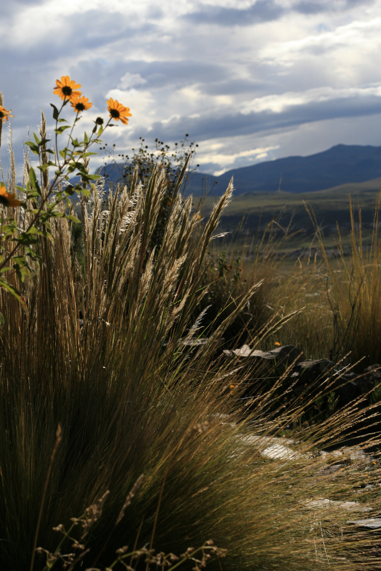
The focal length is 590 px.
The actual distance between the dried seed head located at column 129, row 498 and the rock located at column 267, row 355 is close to 1.98 m.
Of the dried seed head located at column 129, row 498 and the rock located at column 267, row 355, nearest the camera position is the dried seed head.
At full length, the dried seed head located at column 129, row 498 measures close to 0.12 m.
